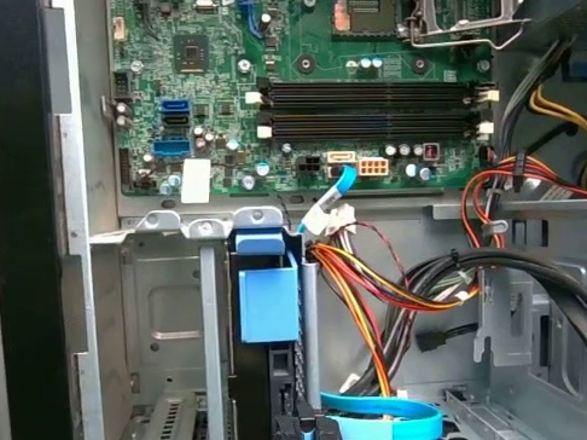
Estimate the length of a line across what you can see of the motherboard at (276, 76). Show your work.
Actual span ~ 23.9 cm
Edges: (112, 76), (489, 76)
Span in the image = 489 - 112 = 377 px
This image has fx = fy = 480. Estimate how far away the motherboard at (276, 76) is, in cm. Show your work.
Distance = focal length * actual span / span in the image = 480 * 23.9 / 377 = 30.4 cm
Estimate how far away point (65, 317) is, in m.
0.15
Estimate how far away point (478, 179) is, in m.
0.30
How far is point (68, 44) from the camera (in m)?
0.15
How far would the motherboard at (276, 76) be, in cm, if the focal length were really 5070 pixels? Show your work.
Distance = focal length * actual span / span in the image = 5070 * 23.9 / 377 = 321.4 cm
